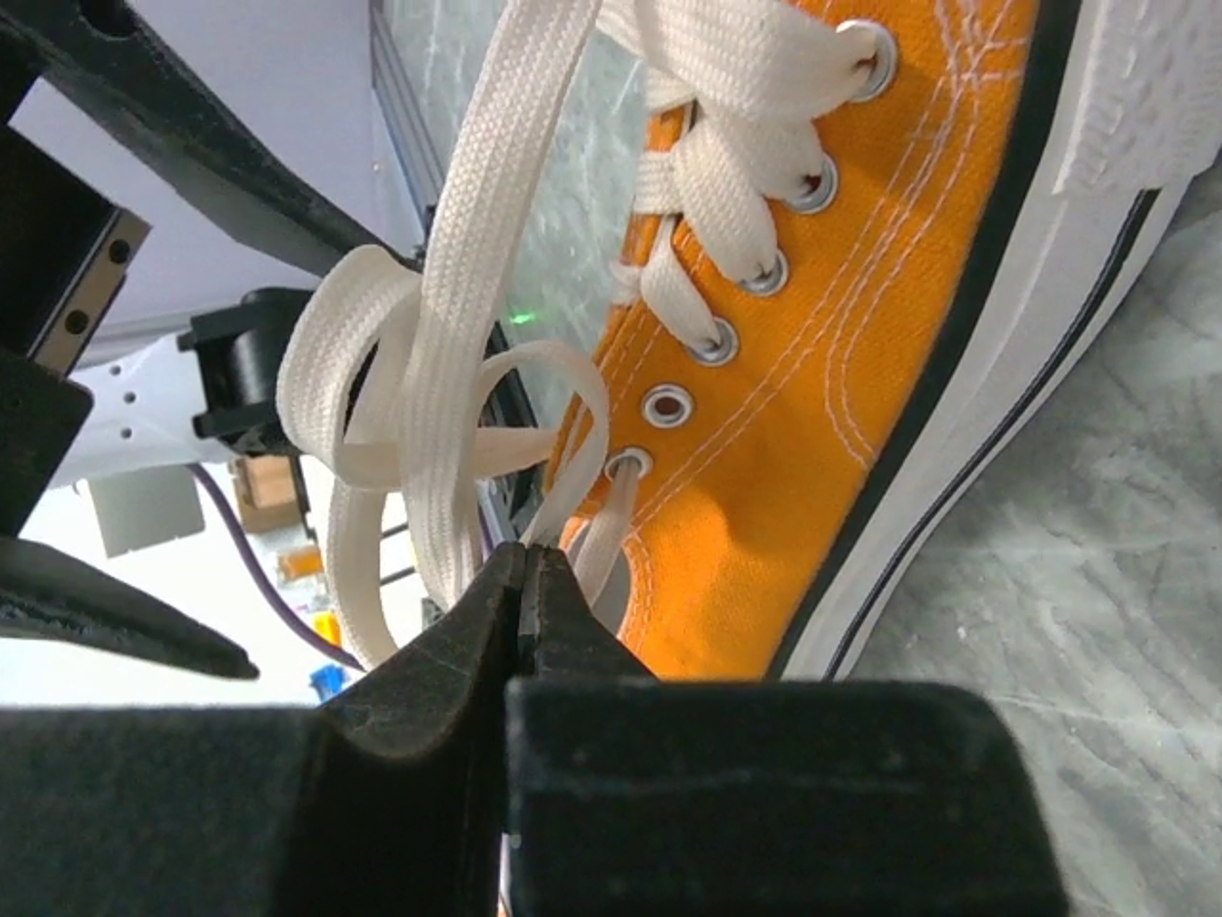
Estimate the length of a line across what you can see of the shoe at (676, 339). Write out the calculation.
Actual span ≈ 11.4 cm
Edge pixels: (294, 339), (1091, 339)
Span in pixels = 1091 - 294 = 797 px
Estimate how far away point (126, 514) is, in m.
1.040
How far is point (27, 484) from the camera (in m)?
0.186
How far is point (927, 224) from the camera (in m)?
0.107
